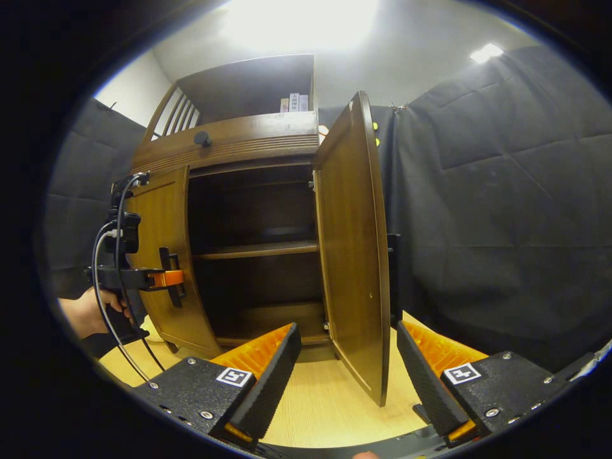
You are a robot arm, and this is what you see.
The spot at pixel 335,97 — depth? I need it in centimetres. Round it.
It's roughly 122 cm from the lens.

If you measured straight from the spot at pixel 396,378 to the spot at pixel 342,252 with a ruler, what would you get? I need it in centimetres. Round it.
Just about 41 cm.

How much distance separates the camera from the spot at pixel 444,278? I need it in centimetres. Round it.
Depth: 70 cm.

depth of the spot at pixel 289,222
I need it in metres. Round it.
Its depth is about 0.80 m.

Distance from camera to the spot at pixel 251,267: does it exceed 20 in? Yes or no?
Yes.

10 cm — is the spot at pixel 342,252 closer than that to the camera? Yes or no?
No.

